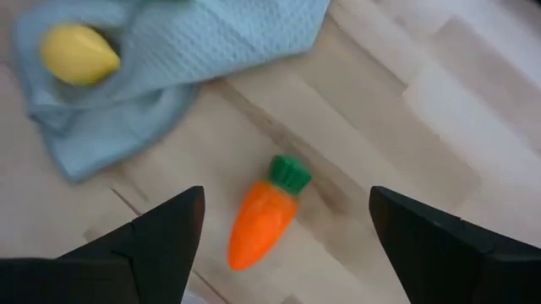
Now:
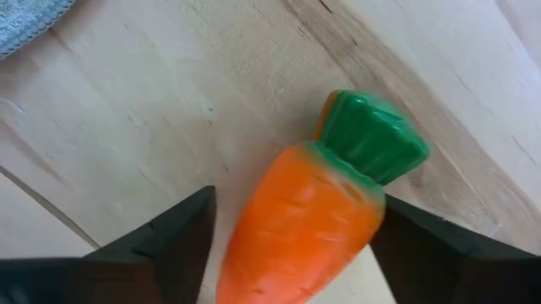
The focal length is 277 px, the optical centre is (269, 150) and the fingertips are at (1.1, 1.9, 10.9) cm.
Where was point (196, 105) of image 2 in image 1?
[217, 168]
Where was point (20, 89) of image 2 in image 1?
[140, 165]
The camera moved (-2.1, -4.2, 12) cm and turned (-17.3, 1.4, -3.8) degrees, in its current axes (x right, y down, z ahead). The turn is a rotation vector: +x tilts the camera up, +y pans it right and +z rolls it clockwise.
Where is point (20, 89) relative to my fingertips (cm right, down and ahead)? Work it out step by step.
In image 1: (140, 165)
Lens distortion: small
Without the rotation = (140, 165) rotated by (17.3, -1.4, 3.8) degrees = (129, 70)
Disparity in x = 129 - 20 = 109 px
Pixels from centre = 129 - 269 = -140 px
Depth = (focal length × move right - pixels from centre × move ahead) / disparity = (277 × (-2.1) - (-140) × 12) / 109 = (-581.7 - (-1680)) / 109 = 1098.3 / 109 = 10.1 cm
Right of the camera = (x - centre x) × depth / focal length = (20 - 269) × 10.1 / 277 = -9.1 cm
Down from the camera = (y - centre y) × depth / focal length = (89 - 150) × 10.1 / 277 = -2.2 cm
From the fingertips = (right, down, depth) - fingertips = (-9.1, -2.2, 10.1) - (1.1, 1.9, 10.9) = (-10.2, -4.1, -0.8) cm
Would the fingertips close on that exact spot? no
